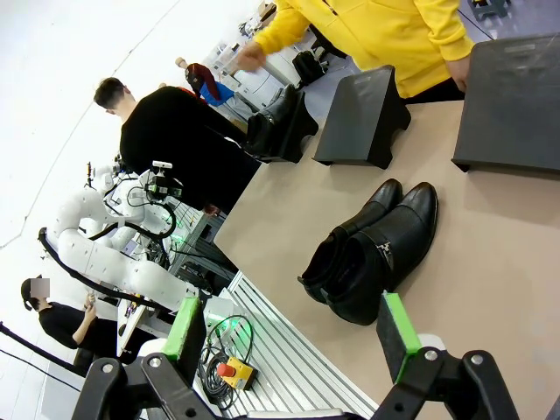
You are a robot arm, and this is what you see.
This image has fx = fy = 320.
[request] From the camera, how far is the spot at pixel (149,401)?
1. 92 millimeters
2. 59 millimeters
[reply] 1. 92 millimeters
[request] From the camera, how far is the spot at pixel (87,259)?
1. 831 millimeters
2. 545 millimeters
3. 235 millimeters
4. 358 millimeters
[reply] 1. 831 millimeters
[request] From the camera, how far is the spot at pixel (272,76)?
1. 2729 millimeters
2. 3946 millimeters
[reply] 2. 3946 millimeters
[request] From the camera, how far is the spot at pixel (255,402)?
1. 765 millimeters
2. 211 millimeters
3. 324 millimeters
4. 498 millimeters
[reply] 1. 765 millimeters
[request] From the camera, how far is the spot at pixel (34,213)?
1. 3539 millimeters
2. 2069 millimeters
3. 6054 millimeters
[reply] 1. 3539 millimeters
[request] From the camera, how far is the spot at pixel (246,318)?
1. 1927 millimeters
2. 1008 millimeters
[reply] 2. 1008 millimeters
